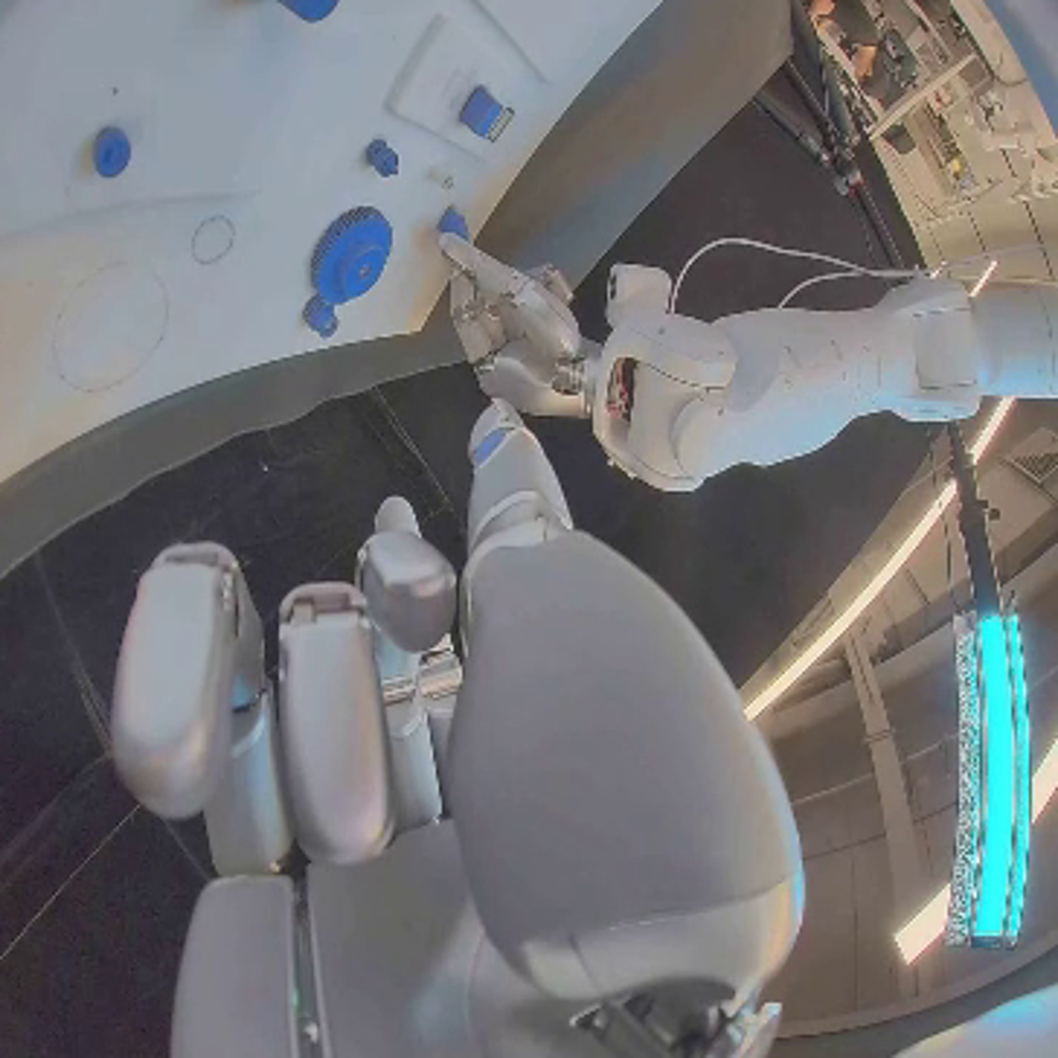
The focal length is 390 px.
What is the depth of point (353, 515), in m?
0.871
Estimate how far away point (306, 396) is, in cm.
31.9
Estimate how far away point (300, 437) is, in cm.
80.9
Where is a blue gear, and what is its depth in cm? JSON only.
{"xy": [356, 248], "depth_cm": 20.6}
